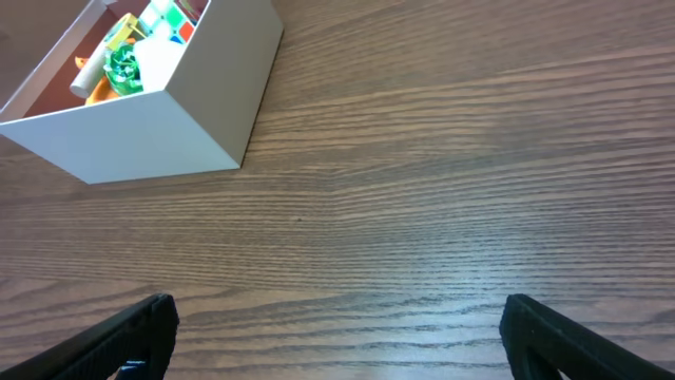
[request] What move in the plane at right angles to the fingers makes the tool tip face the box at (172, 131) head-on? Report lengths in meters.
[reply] left 0.121 m / up 0.005 m
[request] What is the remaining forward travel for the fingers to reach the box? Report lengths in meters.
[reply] 0.174 m
